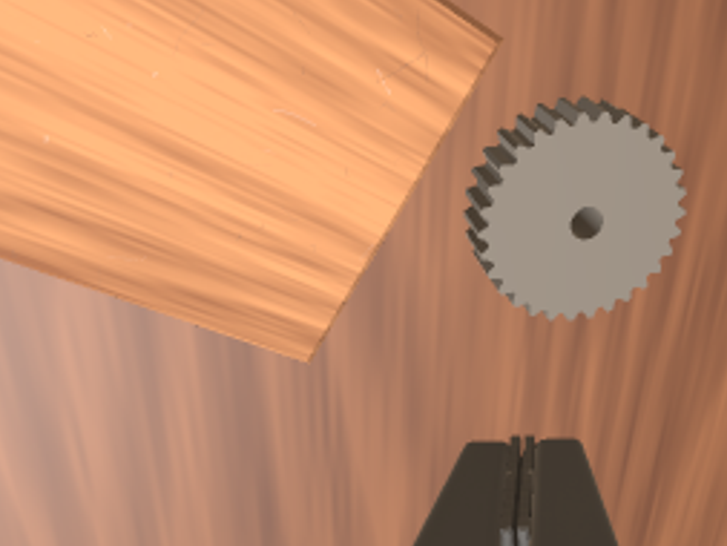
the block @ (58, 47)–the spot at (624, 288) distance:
11.9 cm
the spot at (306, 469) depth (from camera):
18.4 cm
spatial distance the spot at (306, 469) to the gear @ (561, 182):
8.9 cm
